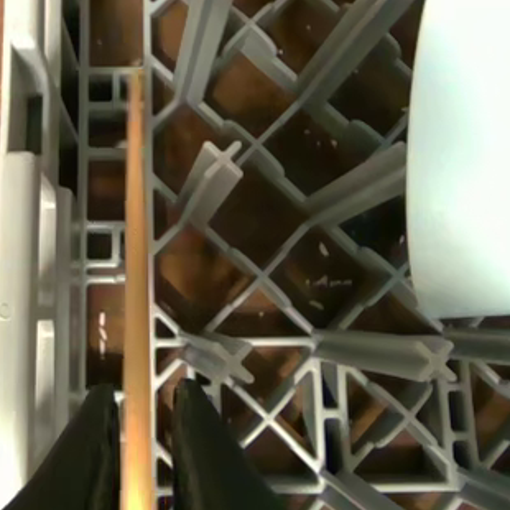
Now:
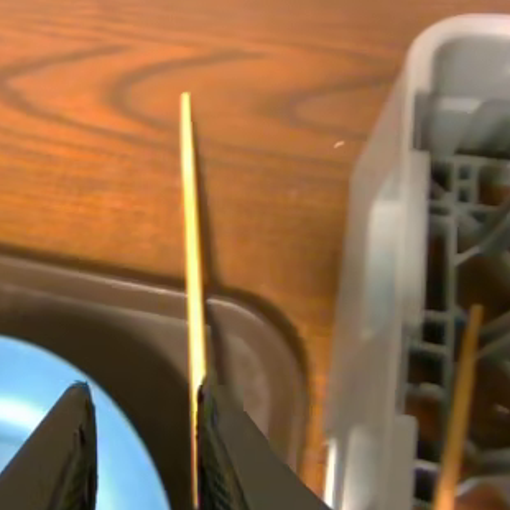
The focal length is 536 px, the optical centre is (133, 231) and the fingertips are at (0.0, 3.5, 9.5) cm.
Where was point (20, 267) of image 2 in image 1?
out of view
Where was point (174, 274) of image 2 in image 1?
out of view
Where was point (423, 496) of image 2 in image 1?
[102, 254]
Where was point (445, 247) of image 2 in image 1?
out of view
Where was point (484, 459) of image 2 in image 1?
[178, 200]
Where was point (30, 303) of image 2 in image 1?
out of view
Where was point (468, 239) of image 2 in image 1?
out of view
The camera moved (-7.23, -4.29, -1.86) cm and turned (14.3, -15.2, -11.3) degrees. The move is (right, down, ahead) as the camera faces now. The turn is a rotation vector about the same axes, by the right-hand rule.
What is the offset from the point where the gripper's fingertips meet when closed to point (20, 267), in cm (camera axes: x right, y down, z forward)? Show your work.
Same point in image 1: out of view, so can't triangulate
Depth by eye ~ 30.6 cm
Right of the camera = (x - centre x) * depth / focal length = (20 - 133) * 30.6 / 536 = -6.5 cm
Down from the camera = (y - centre y) * depth / focal length = (267 - 231) * 30.6 / 536 = 2.1 cm
Offset = (right, down, depth) - fingertips = (-6.5, 2.1, 30.6) - (0.0, 3.5, 9.5) = (-6.5, -1.4, 21.1) cm
Between the fingers? no
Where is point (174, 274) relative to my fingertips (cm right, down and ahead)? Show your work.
Same point in image 1: out of view, so can't triangulate
Depth by eye ~ 29.7 cm
Right of the camera = (x - centre x) * depth / focal length = (174 - 133) * 29.7 / 536 = 2.3 cm
Down from the camera = (y - centre y) * depth / focal length = (274 - 231) * 29.7 / 536 = 2.4 cm
Offset = (right, down, depth) - fingertips = (2.3, 2.4, 29.7) - (0.0, 3.5, 9.5) = (2.3, -1.1, 20.2) cm
Between the fingers? no
